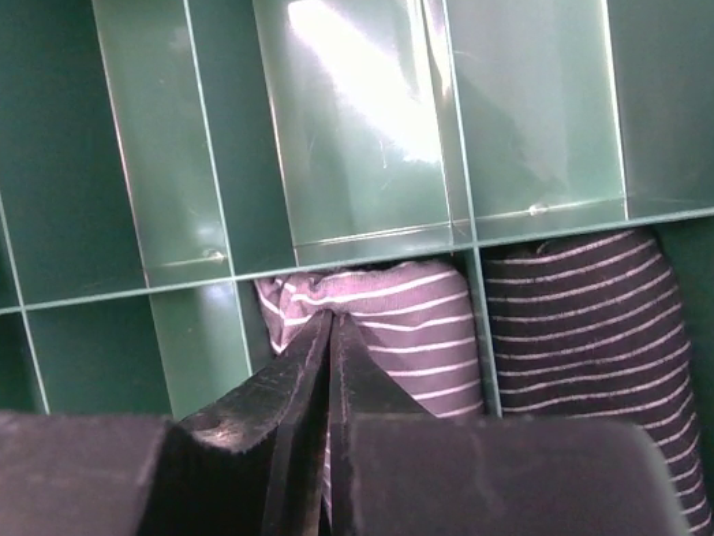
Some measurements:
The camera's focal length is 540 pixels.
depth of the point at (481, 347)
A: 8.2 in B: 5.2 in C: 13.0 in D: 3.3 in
B

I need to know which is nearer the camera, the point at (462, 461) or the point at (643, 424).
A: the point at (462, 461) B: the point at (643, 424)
A

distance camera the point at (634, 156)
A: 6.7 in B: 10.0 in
A

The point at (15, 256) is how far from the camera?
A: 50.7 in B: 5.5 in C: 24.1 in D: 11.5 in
B

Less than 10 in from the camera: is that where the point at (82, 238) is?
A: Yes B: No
A

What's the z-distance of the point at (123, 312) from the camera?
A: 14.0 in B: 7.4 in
B

